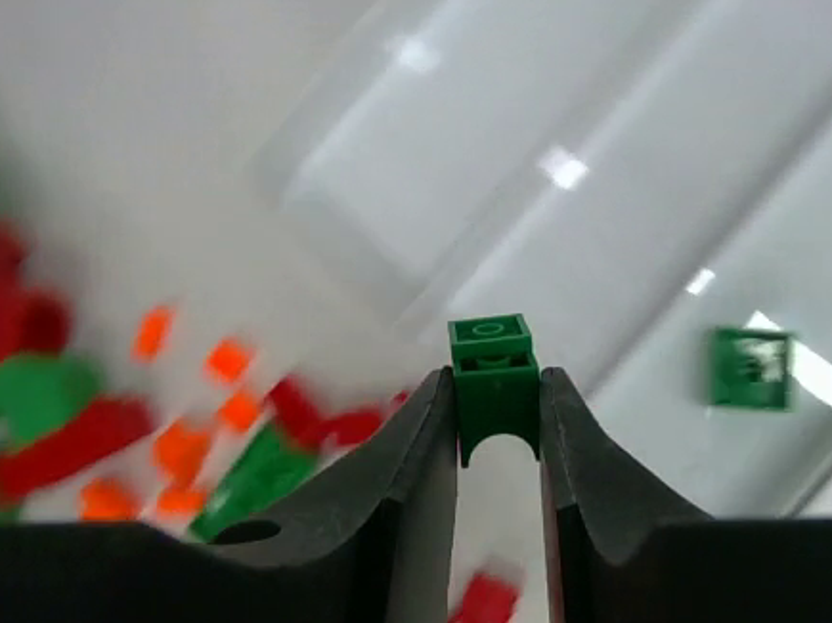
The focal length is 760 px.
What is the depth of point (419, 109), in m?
0.357
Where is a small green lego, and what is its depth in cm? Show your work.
Pixel: (750, 360)
Edges: (711, 368), (791, 370)
Size in the image = √((791 − 711)² + (370 − 368)²) = 80 px
Actual size ≈ 3.1 cm
Distance from the camera = focal length × actual size ÷ size in the image = 760 × 3.1 ÷ 80 = 29.4 cm
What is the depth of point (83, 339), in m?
0.372
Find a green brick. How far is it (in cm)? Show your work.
Pixel: (37, 392)
Edges: (12, 355), (53, 429)
Size in the image = √((53 − 12)² + (429 − 355)²) = 85 px
Actual size ≈ 3.9 cm
Distance from the camera = focal length × actual size ÷ size in the image = 760 × 3.9 ÷ 85 = 34.9 cm
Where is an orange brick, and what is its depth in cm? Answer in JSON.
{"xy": [228, 360], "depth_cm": 35.6}
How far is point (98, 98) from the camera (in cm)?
39.2
